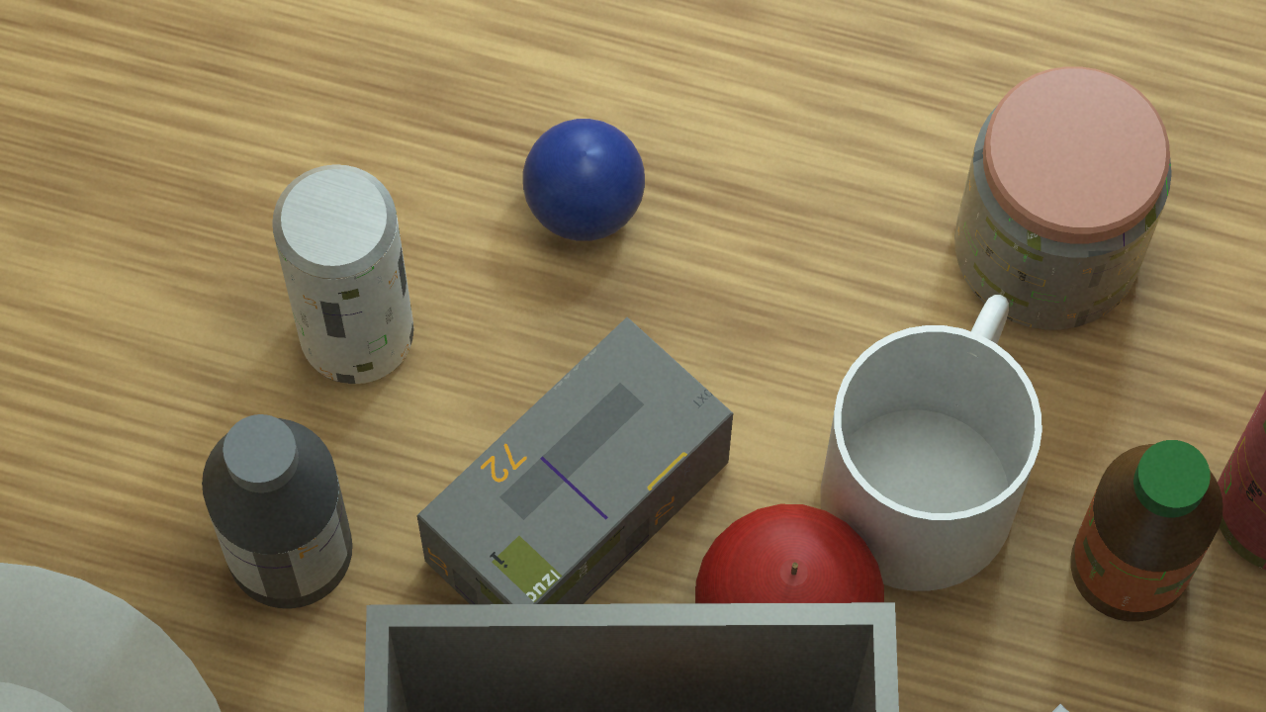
Query: The ball: how wide, in metres? Reply in plain English.
Result: The real width of the ball is roughly 0.06 metres.
Query: Give your best guess for how wide the can is. Give it in metres. Reply in plain English.
Result: The physical width of the can comes out to 0.05 metres.
Query: Range to the bottle seen at (278, 511), in metres? Reply in plain English.
Result: Relative to the camera, the bottle seen at (278, 511) sits at a depth of 1.36 metres.
